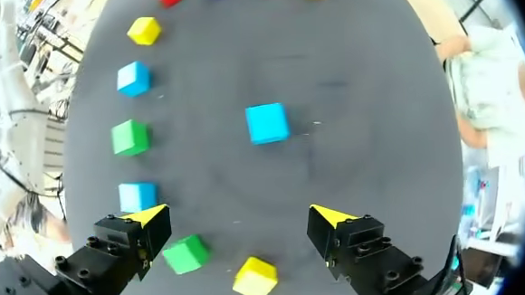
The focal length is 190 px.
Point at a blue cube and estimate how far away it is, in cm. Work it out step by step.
Location: (267, 119)
Edges: (248, 126), (286, 120)
Apparent size = sqrt((286 - 248)^2 + (126 - 120)^2) = 38 px
Actual size ≈ 3.3 cm
Depth = focal length * actual size / apparent size = 190 * 3.3 / 38 = 16.5 cm
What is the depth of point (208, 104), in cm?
20.1
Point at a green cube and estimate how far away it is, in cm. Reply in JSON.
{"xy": [186, 255], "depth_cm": 15.0}
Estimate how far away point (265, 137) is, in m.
0.161
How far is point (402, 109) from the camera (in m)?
0.178
